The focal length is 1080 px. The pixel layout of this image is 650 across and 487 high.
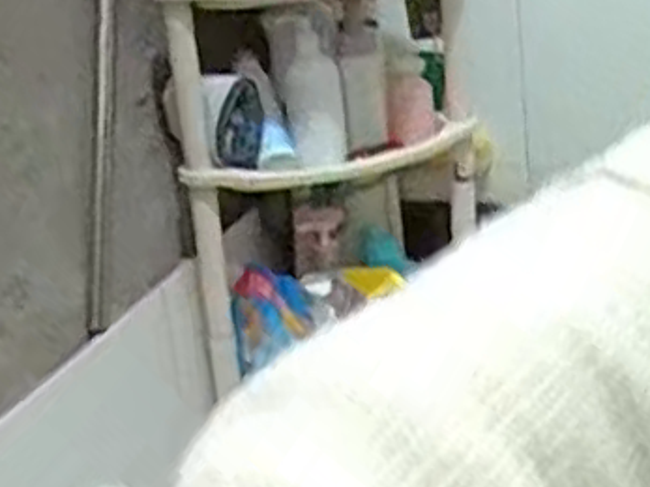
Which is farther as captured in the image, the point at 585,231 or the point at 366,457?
the point at 585,231

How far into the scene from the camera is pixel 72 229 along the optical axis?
93.1 centimetres

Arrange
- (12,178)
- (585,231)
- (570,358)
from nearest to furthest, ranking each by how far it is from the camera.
(570,358)
(585,231)
(12,178)

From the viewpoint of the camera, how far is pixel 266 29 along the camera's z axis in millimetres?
1068

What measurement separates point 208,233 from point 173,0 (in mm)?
231

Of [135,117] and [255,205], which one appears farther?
[255,205]

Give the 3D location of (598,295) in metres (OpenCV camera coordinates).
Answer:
(0.067, 0.013, 0.263)

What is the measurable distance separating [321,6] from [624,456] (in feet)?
2.923

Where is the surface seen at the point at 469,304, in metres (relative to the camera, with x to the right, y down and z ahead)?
(0.034, 0.015, 0.257)

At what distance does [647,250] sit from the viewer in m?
0.284

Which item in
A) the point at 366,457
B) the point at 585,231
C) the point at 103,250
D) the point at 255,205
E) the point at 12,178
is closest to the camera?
the point at 366,457

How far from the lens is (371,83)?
112.5 cm

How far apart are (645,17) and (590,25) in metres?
0.062

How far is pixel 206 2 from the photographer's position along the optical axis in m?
1.007

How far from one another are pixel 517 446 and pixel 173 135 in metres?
0.888

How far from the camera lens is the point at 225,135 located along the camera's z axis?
104.0 centimetres

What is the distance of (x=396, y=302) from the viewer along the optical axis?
26.3 centimetres

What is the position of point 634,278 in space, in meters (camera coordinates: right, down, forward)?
(0.079, 0.009, 0.275)

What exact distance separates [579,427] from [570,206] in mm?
77

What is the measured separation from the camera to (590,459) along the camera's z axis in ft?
0.792

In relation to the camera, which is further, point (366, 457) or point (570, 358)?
point (570, 358)

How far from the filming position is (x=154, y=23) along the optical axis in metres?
1.035

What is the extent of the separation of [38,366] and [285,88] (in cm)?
34.7
